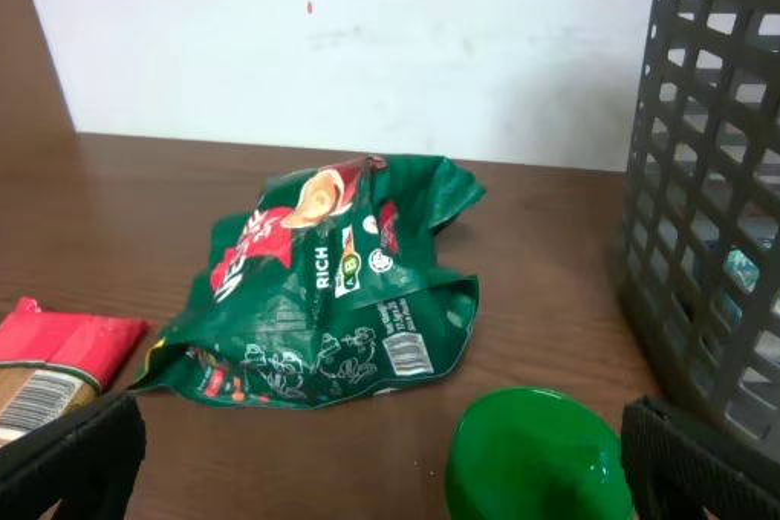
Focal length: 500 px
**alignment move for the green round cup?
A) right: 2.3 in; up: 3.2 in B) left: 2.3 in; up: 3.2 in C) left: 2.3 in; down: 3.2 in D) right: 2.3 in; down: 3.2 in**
D)

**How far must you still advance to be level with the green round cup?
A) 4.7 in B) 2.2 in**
B)

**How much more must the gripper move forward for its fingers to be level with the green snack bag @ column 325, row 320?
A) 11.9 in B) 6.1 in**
B)

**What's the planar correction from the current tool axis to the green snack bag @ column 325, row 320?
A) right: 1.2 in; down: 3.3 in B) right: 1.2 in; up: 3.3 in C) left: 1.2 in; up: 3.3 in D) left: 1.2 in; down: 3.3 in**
D)

